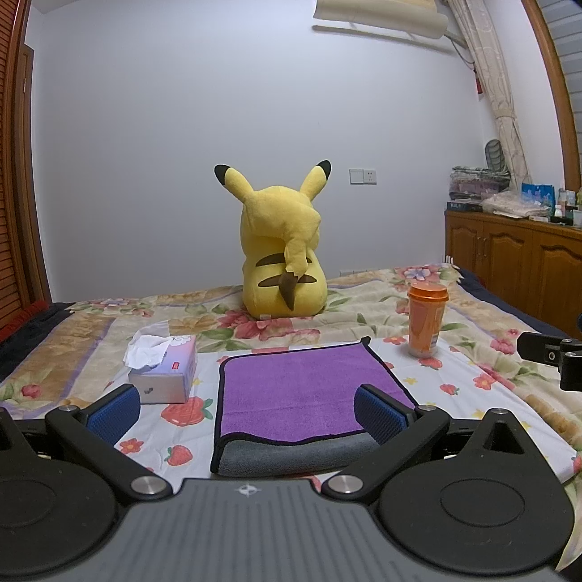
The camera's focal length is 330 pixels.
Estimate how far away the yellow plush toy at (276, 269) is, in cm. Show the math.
Actual span ≈ 34.7 cm
Endpoints: (273, 186), (278, 317)
Span in pixels = √((278 − 273)² + (317 − 186)²) = 131 px
Depth = focal length × actual span / span in pixels = 330 × 34.7 / 131 = 87.4 cm
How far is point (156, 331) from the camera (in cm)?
58.2
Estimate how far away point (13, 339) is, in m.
0.677
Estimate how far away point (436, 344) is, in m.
0.569
